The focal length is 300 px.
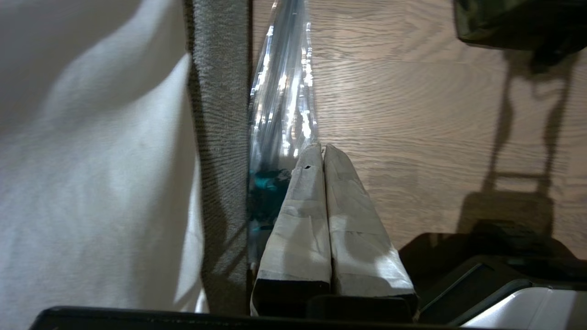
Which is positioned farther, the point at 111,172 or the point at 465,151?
the point at 465,151

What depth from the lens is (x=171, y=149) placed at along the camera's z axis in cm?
16.9

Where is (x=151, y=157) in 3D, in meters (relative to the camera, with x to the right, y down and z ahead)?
(-0.072, -0.006, 0.150)

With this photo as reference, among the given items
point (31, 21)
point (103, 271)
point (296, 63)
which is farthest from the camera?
point (296, 63)

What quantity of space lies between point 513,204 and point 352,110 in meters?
0.350

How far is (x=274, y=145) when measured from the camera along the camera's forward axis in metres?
0.481

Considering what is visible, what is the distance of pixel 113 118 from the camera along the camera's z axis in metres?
0.133

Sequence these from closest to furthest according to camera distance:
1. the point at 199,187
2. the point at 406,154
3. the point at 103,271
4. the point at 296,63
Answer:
the point at 103,271
the point at 199,187
the point at 296,63
the point at 406,154

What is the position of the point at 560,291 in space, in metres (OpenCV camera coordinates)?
(0.280, 0.127, 0.307)

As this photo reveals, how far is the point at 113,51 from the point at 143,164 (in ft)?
0.171

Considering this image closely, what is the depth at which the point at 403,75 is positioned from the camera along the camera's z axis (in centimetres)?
52.9

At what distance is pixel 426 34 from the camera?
51.7 centimetres

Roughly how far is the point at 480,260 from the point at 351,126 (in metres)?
0.290

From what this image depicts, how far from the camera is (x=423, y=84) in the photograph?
1.737 ft

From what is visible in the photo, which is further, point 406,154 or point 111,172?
point 406,154

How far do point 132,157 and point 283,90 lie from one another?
15.08 inches

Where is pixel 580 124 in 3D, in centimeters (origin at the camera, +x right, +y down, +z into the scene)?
(51.8, -8.1, 52.9)

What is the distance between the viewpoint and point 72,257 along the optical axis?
0.101m

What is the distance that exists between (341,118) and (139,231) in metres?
0.455

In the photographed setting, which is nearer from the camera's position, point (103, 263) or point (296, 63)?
point (103, 263)

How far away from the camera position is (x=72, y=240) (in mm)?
102

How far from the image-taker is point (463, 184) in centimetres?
55.0

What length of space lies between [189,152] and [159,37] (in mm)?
72
